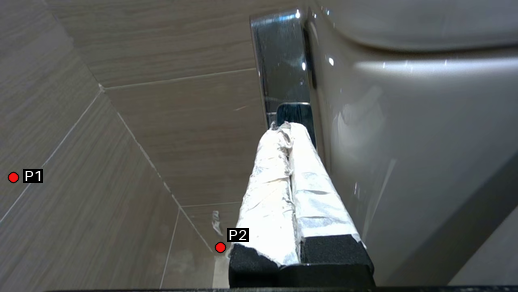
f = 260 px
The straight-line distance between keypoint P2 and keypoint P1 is 535mm.
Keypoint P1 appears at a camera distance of 331mm.
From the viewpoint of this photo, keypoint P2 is 759mm away.
